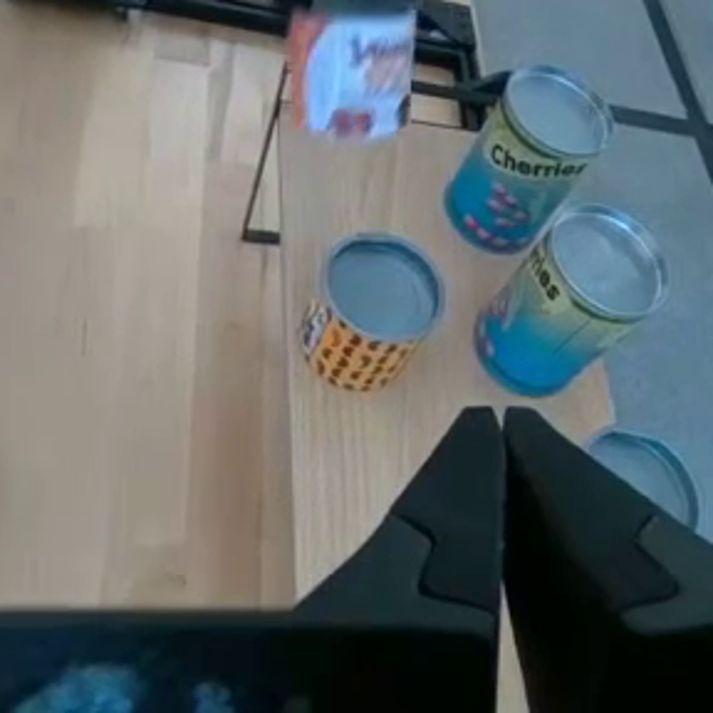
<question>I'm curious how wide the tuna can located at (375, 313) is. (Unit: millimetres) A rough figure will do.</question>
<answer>57 millimeters</answer>
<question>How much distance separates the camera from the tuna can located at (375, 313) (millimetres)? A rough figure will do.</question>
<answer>399 millimeters</answer>
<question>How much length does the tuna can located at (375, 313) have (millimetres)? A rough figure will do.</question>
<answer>83 millimeters</answer>
